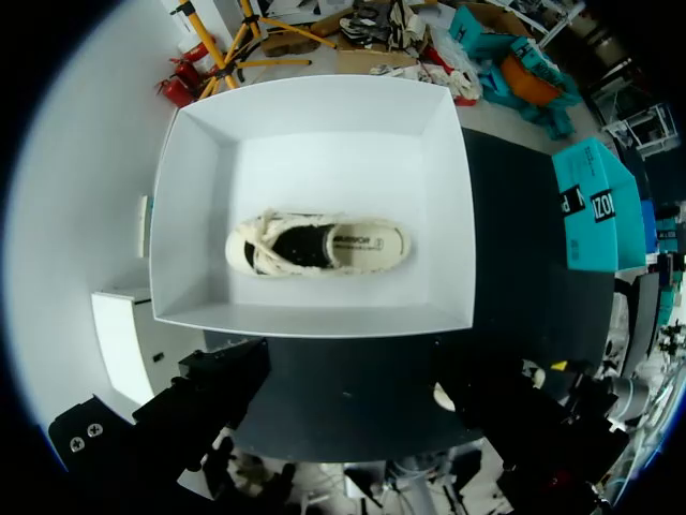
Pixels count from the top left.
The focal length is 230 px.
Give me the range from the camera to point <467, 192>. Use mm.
Its depth is about 210 mm.
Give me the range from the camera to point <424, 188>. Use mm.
Its depth is about 346 mm.
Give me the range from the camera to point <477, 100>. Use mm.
Its depth is about 1125 mm.
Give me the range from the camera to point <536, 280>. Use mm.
Its depth is about 351 mm.
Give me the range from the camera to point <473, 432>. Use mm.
Its depth is about 350 mm.
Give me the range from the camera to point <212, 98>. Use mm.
Its depth is about 205 mm.
